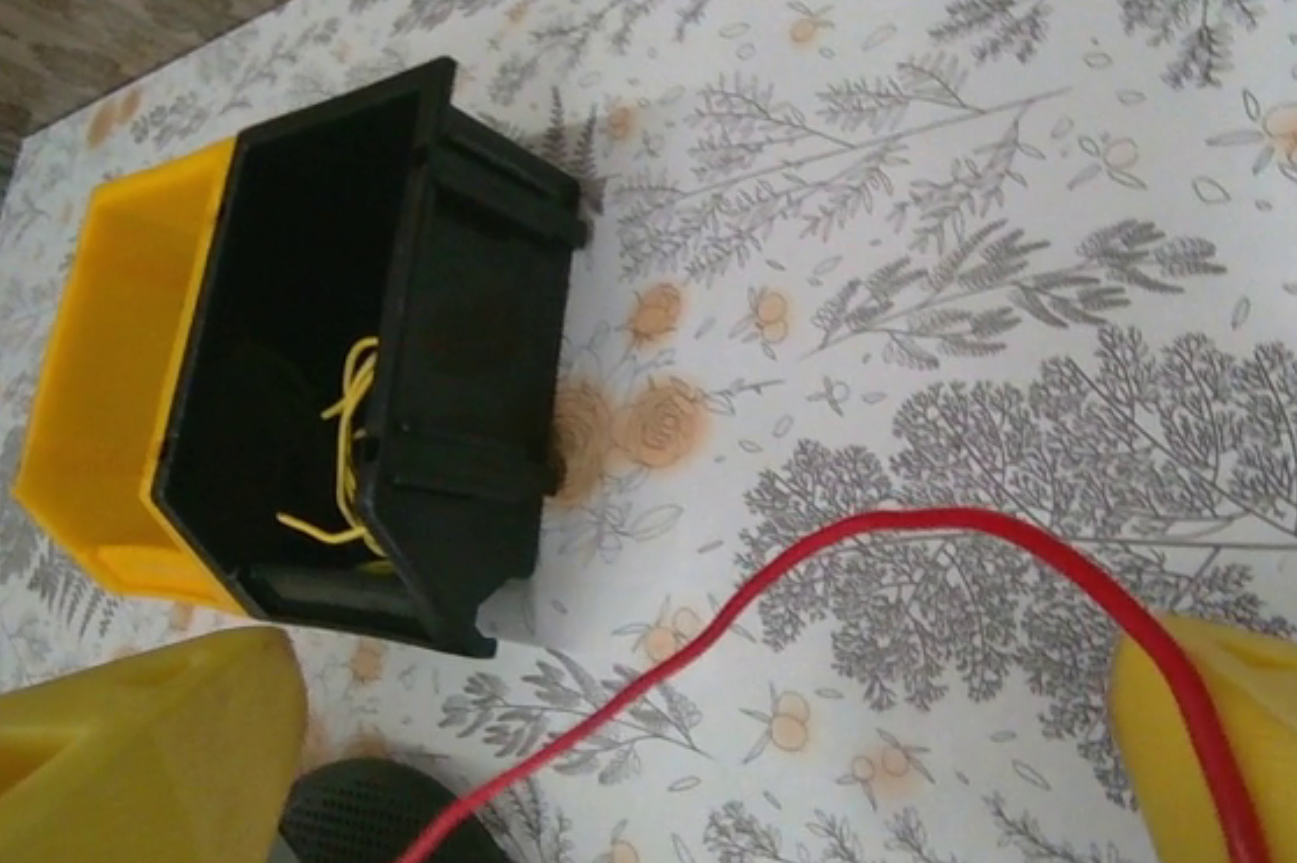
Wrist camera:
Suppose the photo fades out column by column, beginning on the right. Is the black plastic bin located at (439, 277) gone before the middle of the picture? No
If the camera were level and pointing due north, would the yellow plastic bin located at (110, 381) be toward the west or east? West
